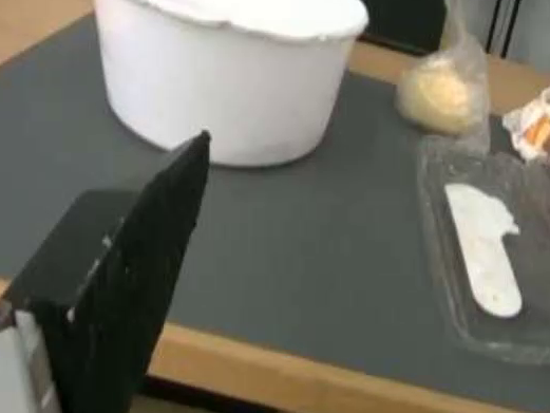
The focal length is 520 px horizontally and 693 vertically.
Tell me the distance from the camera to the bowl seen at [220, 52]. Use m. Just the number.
0.355
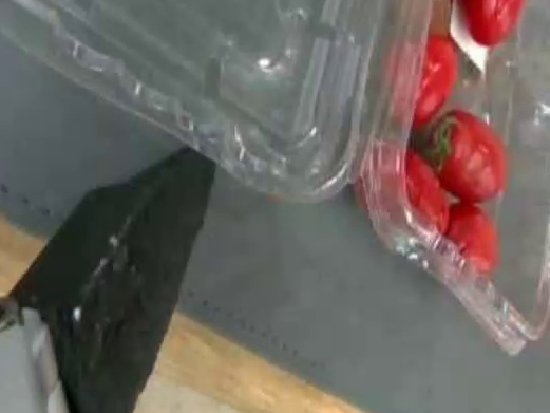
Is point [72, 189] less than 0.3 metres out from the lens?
Yes
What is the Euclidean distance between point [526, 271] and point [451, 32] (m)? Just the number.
0.073
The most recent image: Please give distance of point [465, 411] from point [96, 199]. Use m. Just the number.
0.156
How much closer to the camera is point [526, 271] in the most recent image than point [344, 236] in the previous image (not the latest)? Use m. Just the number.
0.188
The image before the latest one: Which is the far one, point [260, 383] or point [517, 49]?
point [517, 49]
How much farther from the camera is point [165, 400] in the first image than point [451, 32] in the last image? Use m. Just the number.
1.134
